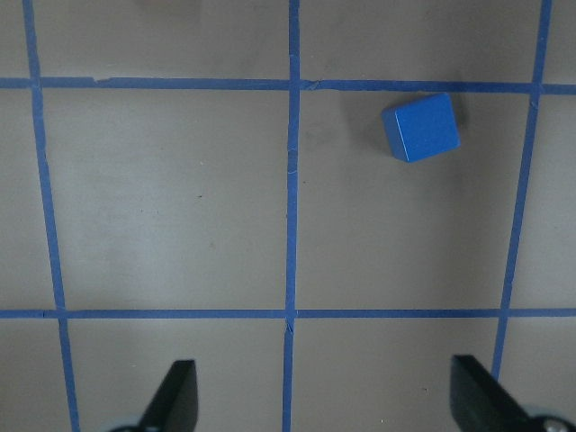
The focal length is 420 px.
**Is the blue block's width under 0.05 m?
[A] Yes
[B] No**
B

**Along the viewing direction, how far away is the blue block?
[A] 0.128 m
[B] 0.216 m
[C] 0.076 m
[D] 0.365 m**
D

